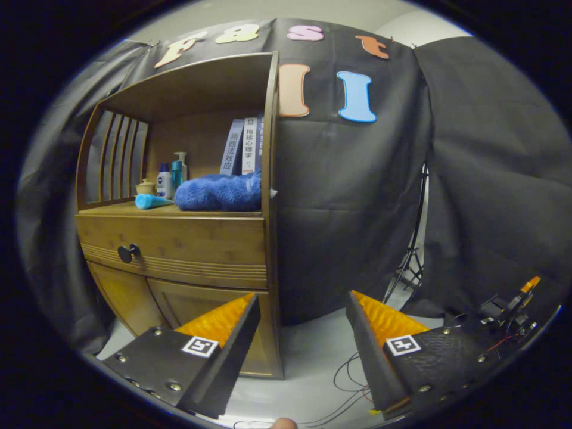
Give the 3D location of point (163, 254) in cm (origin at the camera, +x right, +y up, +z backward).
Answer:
(-23.4, -8.2, -31.0)

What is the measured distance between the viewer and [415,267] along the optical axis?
984 millimetres

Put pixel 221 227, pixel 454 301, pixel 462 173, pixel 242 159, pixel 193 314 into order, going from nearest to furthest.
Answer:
pixel 221 227 < pixel 193 314 < pixel 242 159 < pixel 462 173 < pixel 454 301

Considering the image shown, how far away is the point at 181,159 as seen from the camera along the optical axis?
2.022ft

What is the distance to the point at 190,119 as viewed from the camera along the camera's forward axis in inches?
24.16

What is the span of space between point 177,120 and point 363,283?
47.44 inches

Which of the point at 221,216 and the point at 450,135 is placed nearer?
the point at 221,216

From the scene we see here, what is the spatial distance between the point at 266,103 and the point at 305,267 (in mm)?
699

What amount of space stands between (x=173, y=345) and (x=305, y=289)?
0.83m

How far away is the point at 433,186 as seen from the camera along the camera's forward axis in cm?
74.6

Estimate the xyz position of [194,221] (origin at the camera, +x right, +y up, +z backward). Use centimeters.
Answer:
(-15.3, -1.2, -30.1)

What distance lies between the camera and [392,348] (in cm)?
5.4

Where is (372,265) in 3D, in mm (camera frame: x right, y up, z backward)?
(408, -280, -841)

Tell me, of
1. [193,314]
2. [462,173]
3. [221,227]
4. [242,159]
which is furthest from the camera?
[462,173]

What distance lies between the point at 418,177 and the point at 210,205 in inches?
34.56

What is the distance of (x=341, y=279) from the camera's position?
83.4cm

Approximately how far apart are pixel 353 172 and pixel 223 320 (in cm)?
72.4

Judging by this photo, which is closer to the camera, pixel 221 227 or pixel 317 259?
pixel 221 227

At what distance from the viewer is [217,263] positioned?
31.8 cm

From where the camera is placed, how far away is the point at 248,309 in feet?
0.38

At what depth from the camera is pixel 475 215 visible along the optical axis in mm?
550

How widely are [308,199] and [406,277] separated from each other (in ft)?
3.15

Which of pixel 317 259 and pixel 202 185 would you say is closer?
pixel 202 185
